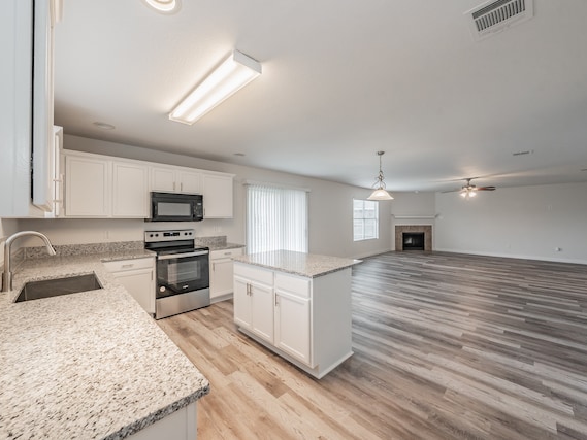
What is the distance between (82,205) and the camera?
2878mm

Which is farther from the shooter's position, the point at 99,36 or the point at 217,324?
the point at 217,324

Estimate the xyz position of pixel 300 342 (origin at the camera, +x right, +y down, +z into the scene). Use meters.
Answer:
(0.06, 1.06, 2.20)

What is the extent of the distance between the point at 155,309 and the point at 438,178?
21.6ft

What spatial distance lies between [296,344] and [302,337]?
0.37ft

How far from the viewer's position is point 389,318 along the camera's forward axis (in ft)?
11.1

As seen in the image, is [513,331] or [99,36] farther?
[513,331]

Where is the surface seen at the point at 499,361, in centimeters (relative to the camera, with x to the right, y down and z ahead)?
(194, 133, 244)

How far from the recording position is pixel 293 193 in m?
5.82

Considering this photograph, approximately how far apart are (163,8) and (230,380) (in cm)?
252

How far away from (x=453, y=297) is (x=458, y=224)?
5982 mm

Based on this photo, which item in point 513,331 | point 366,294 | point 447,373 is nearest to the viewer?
point 447,373

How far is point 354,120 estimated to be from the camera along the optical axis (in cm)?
264

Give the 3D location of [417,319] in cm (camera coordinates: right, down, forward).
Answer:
(160, 130, 335)

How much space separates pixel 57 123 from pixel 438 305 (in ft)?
17.8

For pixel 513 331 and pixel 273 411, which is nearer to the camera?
pixel 273 411

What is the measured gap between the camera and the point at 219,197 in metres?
4.10

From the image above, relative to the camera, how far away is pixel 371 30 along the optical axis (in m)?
1.40

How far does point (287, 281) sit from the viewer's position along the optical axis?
90.8 inches

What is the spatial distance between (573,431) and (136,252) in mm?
4270

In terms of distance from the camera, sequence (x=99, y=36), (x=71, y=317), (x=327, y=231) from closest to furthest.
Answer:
(x=71, y=317), (x=99, y=36), (x=327, y=231)

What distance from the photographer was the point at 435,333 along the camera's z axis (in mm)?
2974

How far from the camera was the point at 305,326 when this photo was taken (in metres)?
2.16
